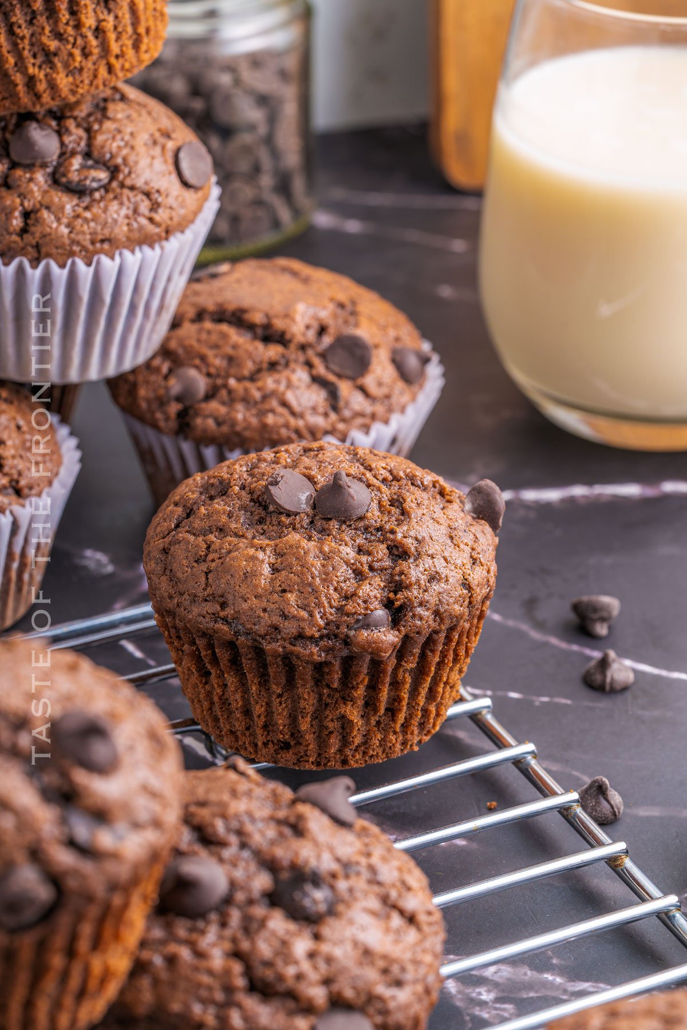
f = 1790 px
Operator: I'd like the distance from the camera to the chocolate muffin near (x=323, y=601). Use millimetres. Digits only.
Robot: 335
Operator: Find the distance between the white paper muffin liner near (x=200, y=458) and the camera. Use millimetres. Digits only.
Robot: 410
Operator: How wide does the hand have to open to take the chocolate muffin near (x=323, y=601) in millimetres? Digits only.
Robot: 65
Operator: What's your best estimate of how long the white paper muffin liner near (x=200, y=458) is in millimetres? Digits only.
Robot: 70
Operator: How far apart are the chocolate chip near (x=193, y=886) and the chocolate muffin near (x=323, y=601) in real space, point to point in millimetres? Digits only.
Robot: 71
